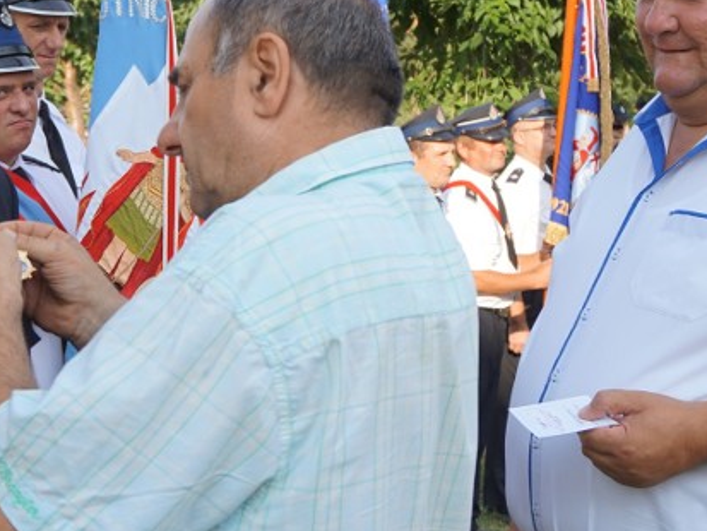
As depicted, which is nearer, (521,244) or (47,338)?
(47,338)

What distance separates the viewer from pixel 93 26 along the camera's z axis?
15.5 m

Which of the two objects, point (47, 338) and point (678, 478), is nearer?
point (678, 478)

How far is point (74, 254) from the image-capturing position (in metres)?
2.05

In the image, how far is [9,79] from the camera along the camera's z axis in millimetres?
4380

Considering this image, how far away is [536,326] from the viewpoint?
9.91 feet

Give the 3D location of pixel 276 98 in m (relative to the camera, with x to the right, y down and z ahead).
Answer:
(-0.10, -0.21, 1.70)

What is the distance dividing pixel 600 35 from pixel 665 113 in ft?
14.8

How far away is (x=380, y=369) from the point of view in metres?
1.63

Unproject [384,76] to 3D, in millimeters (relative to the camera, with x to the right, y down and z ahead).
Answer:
(40, -246, 1778)

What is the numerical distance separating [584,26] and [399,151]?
5820 millimetres

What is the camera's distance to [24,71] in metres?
4.42

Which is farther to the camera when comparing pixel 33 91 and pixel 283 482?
pixel 33 91

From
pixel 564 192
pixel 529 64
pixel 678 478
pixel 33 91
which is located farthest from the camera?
pixel 529 64

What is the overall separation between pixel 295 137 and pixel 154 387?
0.39 m

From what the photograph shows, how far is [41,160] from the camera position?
5202mm

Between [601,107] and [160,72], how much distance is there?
315 cm

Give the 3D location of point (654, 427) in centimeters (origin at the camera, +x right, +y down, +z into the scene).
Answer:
(52, 28, 239)

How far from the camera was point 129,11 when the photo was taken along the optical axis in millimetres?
4979

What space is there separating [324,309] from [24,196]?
2.97 meters

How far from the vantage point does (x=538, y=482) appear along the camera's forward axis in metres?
2.76

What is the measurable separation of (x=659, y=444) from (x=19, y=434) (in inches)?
49.4

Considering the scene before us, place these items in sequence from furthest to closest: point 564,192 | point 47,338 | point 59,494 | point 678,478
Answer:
point 564,192
point 47,338
point 678,478
point 59,494
